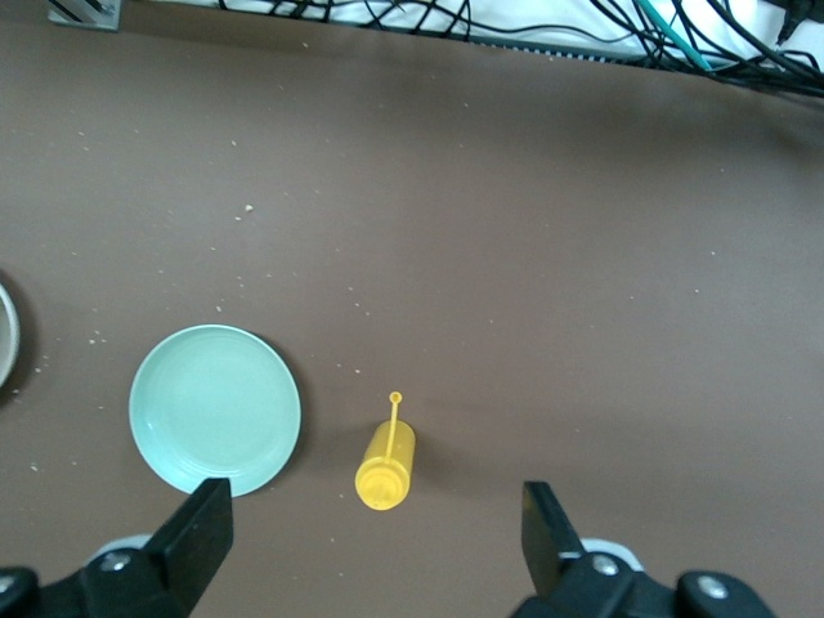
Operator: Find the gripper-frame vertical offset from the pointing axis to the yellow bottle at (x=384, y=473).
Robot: It's 11.0 cm down.
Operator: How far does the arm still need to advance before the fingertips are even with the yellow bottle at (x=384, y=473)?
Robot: The yellow bottle at (x=384, y=473): 25.5 cm.
